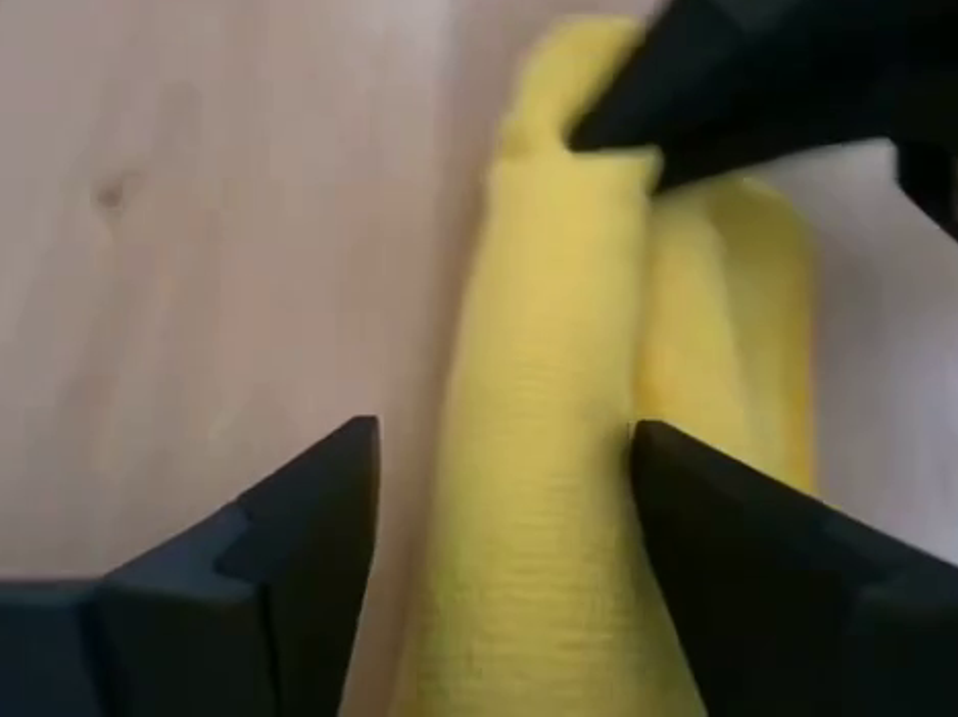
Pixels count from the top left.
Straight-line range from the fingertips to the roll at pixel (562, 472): 8 mm.
